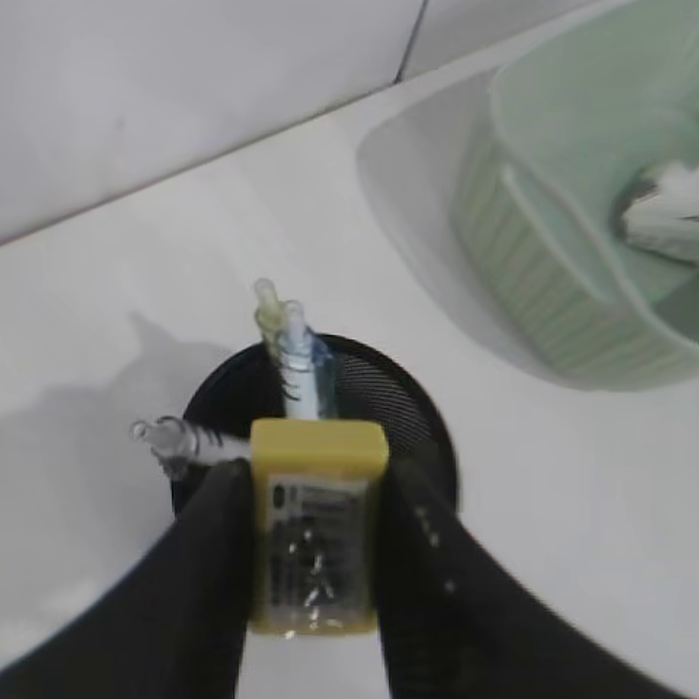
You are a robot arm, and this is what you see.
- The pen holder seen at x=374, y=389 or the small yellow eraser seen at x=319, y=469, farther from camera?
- The pen holder
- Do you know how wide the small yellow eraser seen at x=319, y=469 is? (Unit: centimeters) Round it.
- Approx. 2 centimeters
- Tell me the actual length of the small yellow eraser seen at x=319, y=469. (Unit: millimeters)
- Approx. 33 millimeters
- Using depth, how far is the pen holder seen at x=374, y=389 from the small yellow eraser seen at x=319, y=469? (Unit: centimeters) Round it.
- Approx. 12 centimeters
